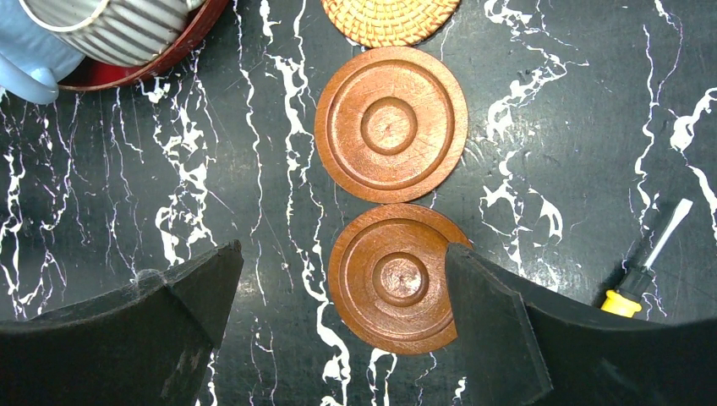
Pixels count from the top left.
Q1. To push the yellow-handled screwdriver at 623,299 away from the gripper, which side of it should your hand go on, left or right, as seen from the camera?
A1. Left.

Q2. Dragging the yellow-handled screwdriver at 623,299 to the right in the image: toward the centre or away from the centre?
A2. Away from the centre.

